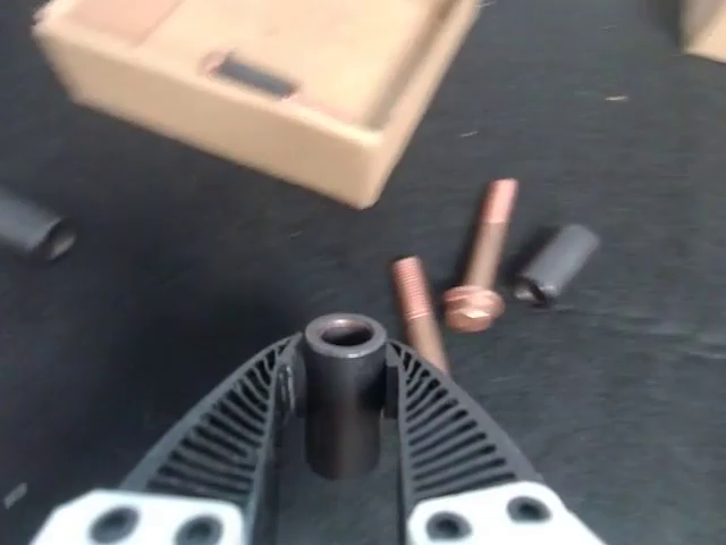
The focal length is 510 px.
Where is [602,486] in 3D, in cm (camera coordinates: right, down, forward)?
(8.7, 7.8, 18.3)

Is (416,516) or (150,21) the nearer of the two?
(416,516)

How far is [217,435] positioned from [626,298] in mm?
194

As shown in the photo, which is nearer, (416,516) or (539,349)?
(416,516)

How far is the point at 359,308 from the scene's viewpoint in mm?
214

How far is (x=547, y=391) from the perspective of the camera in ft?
0.656

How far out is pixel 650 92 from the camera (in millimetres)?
298

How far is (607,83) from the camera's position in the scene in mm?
299

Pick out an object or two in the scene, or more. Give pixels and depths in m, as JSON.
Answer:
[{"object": "black sleeve", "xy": [343, 397], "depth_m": 0.121}, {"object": "loose sleeve", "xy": [556, 261], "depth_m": 0.218}]

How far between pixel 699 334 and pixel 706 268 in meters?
0.037

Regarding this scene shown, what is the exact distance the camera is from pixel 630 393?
20.2cm

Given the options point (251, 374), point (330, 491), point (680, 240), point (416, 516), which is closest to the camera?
point (416, 516)

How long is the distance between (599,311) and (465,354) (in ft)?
0.208

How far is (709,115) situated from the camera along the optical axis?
29.2 cm

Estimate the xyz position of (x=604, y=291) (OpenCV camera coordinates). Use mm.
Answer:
(108, 11, 225)

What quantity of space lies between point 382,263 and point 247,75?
4.74 inches

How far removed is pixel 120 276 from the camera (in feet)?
0.704

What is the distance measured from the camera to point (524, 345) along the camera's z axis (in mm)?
209
